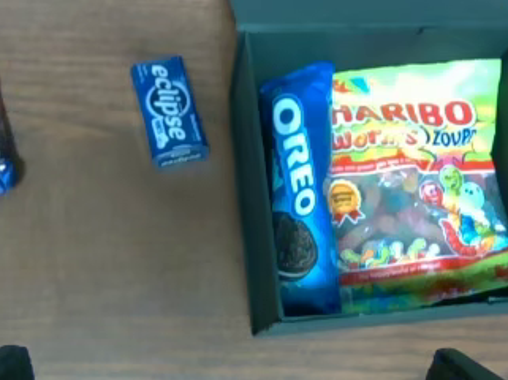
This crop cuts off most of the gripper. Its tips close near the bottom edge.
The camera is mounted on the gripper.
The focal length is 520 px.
Q1. State whether the small blue Eclipse box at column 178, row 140 appears left or right of the gripper.
A1. Left.

Q2. How far into the scene is the small blue Eclipse box, counting from the camera?
A2. 35.4 cm.

